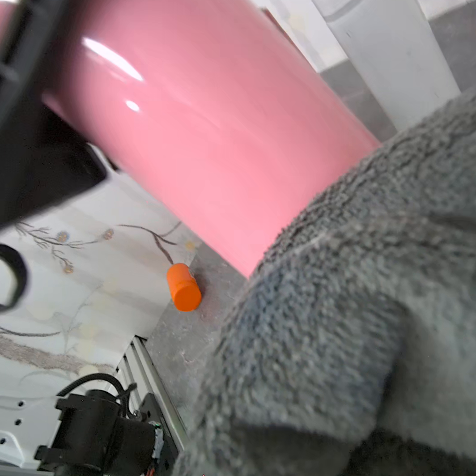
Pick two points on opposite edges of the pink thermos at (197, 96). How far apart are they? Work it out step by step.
True size: about 5.5 cm
Opposite edges: (125, 170), (271, 23)
Size in the image = sqrt((271 - 125)^2 + (170 - 23)^2) = 207 px
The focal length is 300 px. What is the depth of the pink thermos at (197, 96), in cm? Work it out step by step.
Depth = focal length * true size / size in the image = 300 * 5.5 / 207 = 8.0 cm
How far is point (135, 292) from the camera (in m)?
0.725
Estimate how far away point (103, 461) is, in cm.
35.0
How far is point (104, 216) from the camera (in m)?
0.673
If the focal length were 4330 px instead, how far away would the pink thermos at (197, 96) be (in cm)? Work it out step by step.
Depth = focal length * true size / size in the image = 4330 * 5.5 / 207 = 115.0 cm
